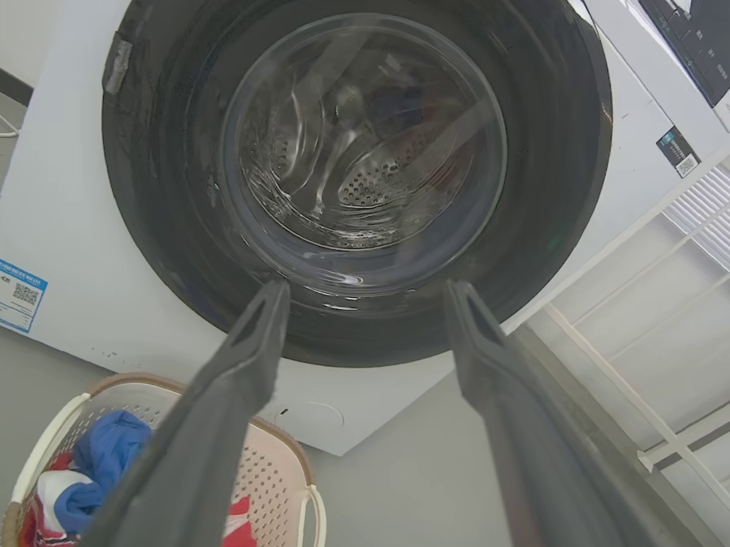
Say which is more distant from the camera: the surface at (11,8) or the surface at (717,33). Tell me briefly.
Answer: The surface at (11,8).
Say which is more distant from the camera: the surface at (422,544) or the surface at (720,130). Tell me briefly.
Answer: The surface at (422,544).
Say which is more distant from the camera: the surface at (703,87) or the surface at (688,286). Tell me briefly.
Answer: The surface at (688,286).
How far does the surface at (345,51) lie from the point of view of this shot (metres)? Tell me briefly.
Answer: 0.381 m, roughly.
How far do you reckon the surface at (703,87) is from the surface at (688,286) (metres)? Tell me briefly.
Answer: That's roughly 1.616 m.
